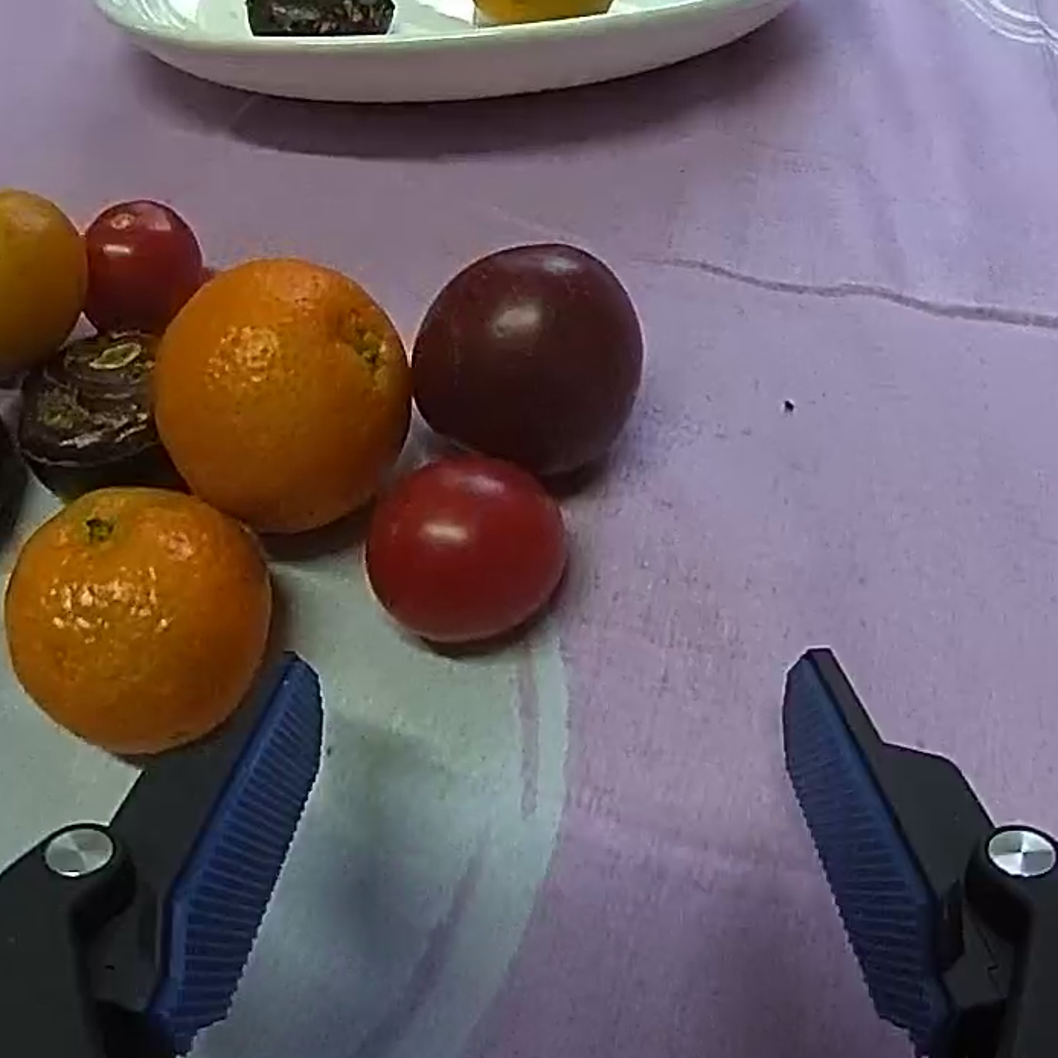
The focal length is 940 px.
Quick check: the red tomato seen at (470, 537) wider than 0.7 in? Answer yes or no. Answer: Yes.
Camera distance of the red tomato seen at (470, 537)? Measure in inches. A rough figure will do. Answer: 5 in.
